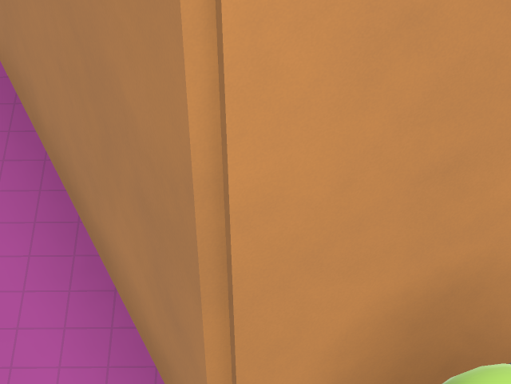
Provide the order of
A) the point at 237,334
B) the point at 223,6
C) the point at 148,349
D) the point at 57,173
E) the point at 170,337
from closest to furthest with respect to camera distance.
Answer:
the point at 223,6, the point at 237,334, the point at 170,337, the point at 148,349, the point at 57,173

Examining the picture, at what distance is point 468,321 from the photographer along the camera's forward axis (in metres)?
0.428

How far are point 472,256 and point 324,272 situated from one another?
59 millimetres

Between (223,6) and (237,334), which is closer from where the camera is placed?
(223,6)

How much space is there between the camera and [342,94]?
12.52 inches

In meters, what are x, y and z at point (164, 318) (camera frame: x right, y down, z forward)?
(-0.031, 0.043, 0.419)

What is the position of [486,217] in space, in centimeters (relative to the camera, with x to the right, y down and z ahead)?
(7.3, 0.8, 38.8)

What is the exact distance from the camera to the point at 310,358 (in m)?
0.398

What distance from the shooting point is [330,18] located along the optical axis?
11.70 inches

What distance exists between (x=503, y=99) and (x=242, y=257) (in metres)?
0.087

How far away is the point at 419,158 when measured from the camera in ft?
1.153

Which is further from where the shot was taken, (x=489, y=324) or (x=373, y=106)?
(x=489, y=324)

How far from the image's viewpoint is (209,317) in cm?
36.4

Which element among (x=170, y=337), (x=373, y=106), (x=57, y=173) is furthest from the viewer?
(x=57, y=173)

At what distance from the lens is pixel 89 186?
1.545 feet

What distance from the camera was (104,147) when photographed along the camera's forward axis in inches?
16.38

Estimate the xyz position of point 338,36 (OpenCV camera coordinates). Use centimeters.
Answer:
(2.1, -3.8, 30.3)

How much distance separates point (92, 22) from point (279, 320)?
10.7 centimetres

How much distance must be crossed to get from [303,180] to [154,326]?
0.128m

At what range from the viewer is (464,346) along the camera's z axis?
17.30 inches

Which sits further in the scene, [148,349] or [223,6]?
[148,349]

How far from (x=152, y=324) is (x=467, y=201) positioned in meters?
0.130

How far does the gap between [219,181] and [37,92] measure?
0.681ft
